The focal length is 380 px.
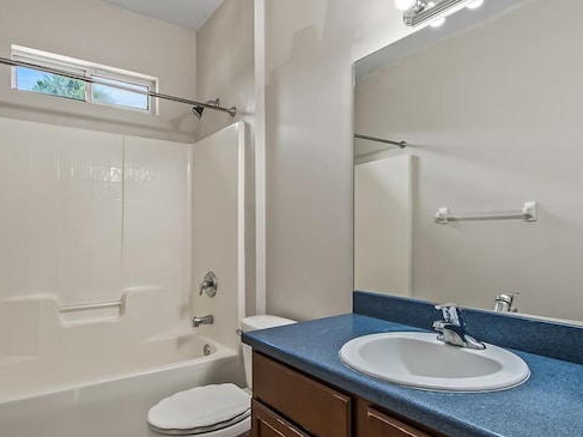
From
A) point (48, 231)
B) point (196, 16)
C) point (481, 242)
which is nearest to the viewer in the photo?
point (481, 242)

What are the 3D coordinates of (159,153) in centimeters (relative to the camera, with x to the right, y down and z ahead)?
(-101, -49, 287)

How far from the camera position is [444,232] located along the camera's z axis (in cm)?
137

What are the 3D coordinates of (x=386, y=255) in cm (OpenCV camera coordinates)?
(38, 15, 156)

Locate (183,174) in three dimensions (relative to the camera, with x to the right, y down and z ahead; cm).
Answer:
(-86, -35, 297)

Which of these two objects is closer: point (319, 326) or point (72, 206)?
point (319, 326)

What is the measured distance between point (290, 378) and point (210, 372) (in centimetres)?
128

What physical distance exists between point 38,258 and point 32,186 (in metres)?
0.47

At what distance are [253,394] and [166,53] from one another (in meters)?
2.71

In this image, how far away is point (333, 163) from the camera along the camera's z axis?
1.81m

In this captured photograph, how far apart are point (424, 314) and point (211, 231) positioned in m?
1.70

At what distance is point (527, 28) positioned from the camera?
3.87 ft

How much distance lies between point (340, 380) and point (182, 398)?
3.76 ft

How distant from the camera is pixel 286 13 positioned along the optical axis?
2145mm

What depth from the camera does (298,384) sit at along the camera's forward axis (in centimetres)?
105

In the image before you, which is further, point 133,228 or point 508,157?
point 133,228

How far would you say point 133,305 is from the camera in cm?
267

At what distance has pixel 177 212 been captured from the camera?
2943 millimetres

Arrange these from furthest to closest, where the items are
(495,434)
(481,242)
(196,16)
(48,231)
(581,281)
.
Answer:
1. (196,16)
2. (48,231)
3. (481,242)
4. (581,281)
5. (495,434)

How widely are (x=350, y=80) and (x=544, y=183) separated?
0.92m

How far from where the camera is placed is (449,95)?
1.39 m

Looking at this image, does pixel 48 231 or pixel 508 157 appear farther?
pixel 48 231

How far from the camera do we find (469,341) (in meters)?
1.10
